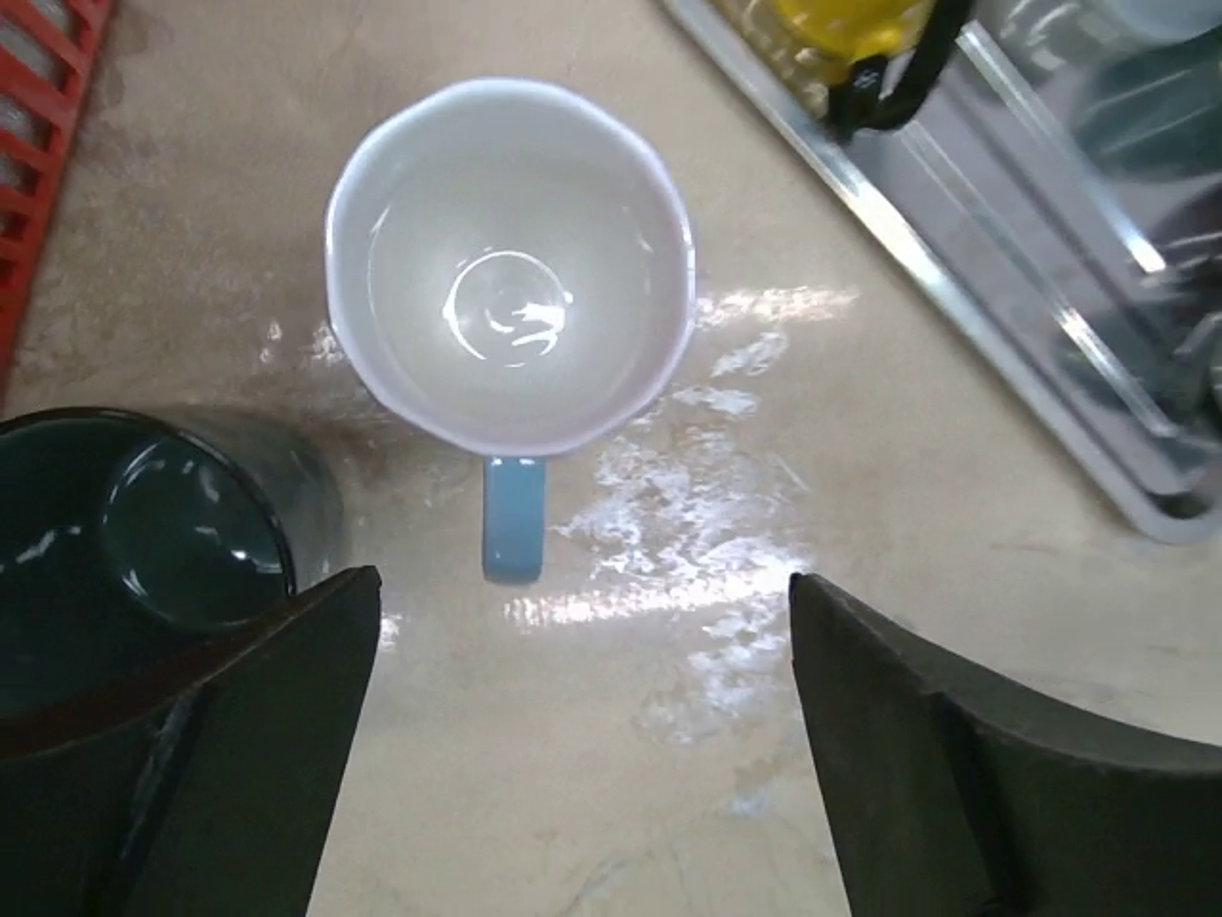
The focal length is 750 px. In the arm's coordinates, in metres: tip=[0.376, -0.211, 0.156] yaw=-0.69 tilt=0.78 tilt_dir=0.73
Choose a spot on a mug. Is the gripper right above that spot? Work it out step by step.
Mug: pixel (510, 256)
Spot straight below the gripper: (542, 503)
Error right in the image ≈ -0.012 m
Error up in the image ≈ 0.090 m
Image right, in the arm's axes = (cos(yaw), sin(yaw)) = (cos(-0.69), sin(-0.69)) = (0.771, -0.637)
Image up, in the arm's axes = (-sin(yaw), cos(yaw)) = (0.637, 0.771)
Move = error right * image right + error up * image up = -0.012 * (0.771, -0.637) + 0.090 * (0.637, 0.771) = (0.048, 0.077) m
Goal = tip + move = (0.376, -0.211) + (0.048, 0.077) = (0.424, -0.134) m
Length of the move = sqrt(0.048^2 + 0.077^2) = 0.091 m
Lined up (within 0.02 m)? 0.091 >= 0.02, so no
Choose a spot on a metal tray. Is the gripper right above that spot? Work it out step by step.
Metal tray: pixel (1028, 247)
Spot straight below the gripper: (542, 503)
Error right in the image ≈ 0.197 m
Error up in the image ≈ 0.102 m
Image right, in the arm's axes = (cos(yaw), sin(yaw)) = (cos(-0.69), sin(-0.69)) = (0.771, -0.637)
Image up, in the arm's axes = (-sin(yaw), cos(yaw)) = (0.637, 0.771)
Move = error right * image right + error up * image up = 0.197 * (0.771, -0.637) + 0.102 * (0.637, 0.771) = (0.217, -0.047) m
Goal = tip + move = (0.376, -0.211) + (0.217, -0.047) = (0.593, -0.258) m
Length of the move = sqrt(0.217^2 + (-0.047)^2) = 0.222 m
Lined up (within 0.02 m)? 0.222 >= 0.02, so no
